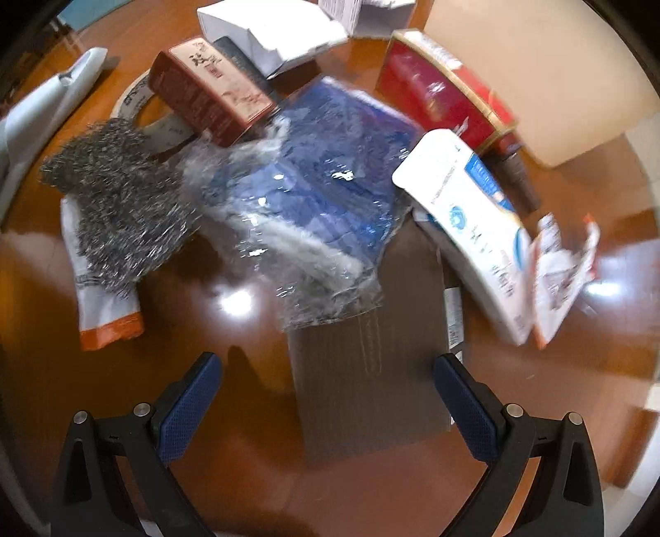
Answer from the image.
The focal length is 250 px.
Give me the direct distance from the spot at column 490, row 412 to the spot at column 424, row 244. Answer in inches.
=> Best guess: 3.4 in.
is the spot at column 490, row 412 nearer to camera compared to the spot at column 179, row 94
=> yes
Could you estimate how far the spot at column 366, row 80 is from the camera in inches?
=> 5.8 in from the camera.
